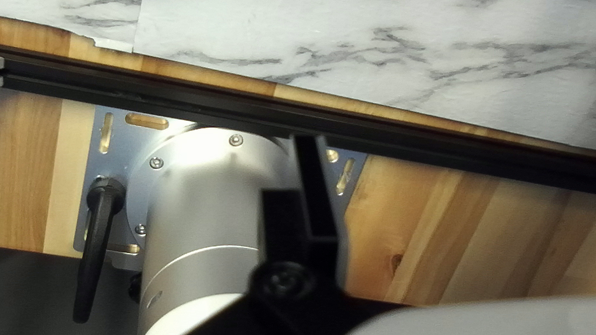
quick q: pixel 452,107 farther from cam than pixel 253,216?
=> yep
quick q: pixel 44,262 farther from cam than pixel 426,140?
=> yep
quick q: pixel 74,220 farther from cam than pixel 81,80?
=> yep
